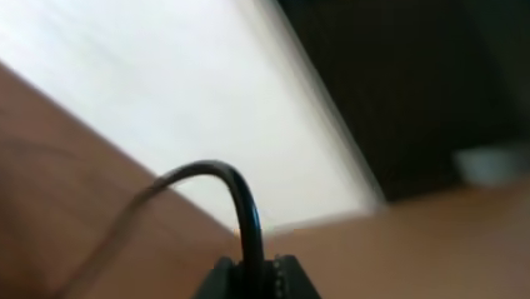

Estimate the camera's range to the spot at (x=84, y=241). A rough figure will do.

612 millimeters

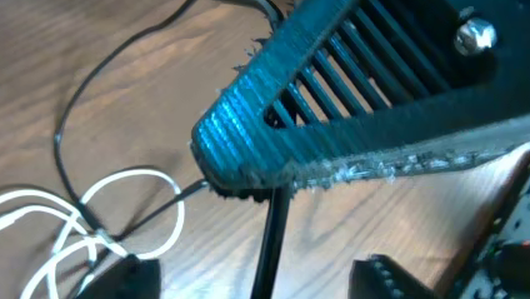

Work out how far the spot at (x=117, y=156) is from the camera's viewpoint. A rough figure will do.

355 millimeters

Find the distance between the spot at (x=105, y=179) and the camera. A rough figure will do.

346 millimeters

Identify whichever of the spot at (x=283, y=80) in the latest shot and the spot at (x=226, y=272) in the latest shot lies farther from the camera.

the spot at (x=226, y=272) in the latest shot

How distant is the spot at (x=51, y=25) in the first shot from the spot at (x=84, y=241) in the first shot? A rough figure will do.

315 millimeters

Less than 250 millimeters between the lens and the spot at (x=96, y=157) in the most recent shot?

no

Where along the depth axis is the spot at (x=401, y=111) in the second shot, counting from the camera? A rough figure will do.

85 millimeters

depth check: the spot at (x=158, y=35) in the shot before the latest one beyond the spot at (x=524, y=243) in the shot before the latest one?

no

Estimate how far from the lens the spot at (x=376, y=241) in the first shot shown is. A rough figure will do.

981 millimeters

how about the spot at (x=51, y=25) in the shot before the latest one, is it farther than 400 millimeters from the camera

yes

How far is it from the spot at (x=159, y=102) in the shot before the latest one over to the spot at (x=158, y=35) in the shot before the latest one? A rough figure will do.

133 millimeters

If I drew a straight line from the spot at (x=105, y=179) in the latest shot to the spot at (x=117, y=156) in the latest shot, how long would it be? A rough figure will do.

23 millimeters

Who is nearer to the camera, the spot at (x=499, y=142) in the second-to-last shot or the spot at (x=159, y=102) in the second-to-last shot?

the spot at (x=159, y=102) in the second-to-last shot

